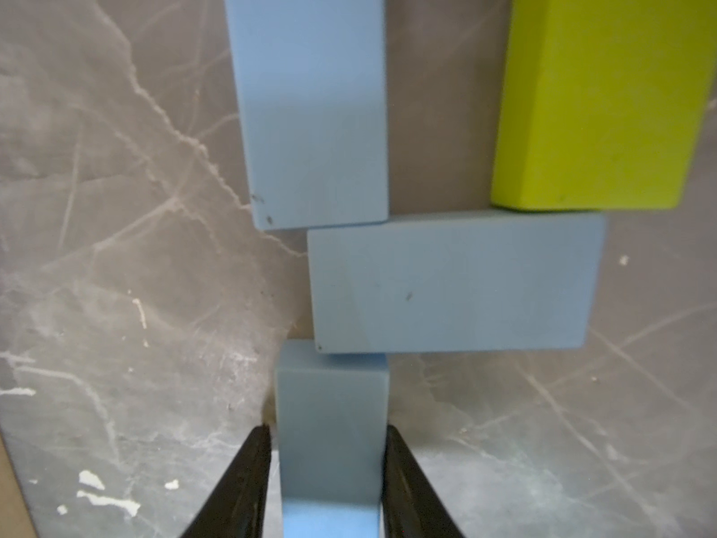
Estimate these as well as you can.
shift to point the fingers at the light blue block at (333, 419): right: 0.004 meters and up: 0.023 meters
